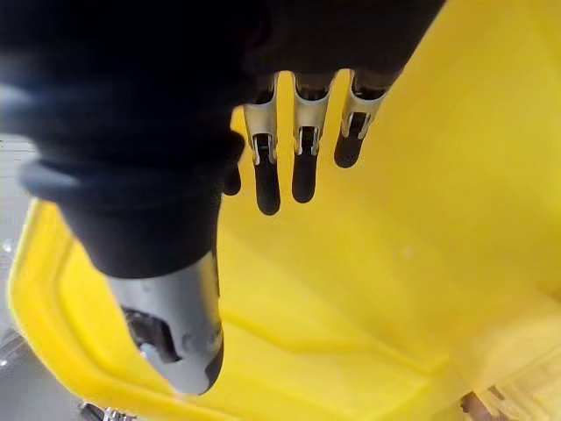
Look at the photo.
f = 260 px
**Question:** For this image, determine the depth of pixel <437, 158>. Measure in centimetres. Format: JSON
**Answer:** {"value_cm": 19.3}

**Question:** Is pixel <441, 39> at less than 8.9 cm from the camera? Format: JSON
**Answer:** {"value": false}

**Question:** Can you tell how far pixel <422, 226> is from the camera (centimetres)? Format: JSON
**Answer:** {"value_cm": 21.0}

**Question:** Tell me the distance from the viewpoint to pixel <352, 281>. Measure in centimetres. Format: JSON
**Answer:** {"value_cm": 22.0}

